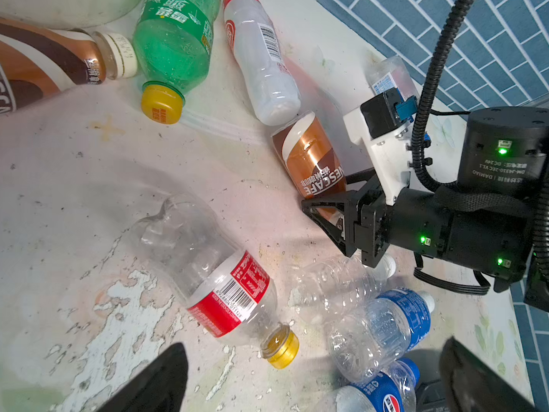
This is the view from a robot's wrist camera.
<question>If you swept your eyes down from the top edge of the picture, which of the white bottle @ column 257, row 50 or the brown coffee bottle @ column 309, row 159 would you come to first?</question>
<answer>the white bottle</answer>
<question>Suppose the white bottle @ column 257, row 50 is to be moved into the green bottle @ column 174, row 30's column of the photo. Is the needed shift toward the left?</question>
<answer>yes</answer>
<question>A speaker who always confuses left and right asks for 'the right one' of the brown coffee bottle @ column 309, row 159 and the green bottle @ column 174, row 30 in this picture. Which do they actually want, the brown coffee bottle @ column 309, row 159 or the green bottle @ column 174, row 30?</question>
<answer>the green bottle</answer>
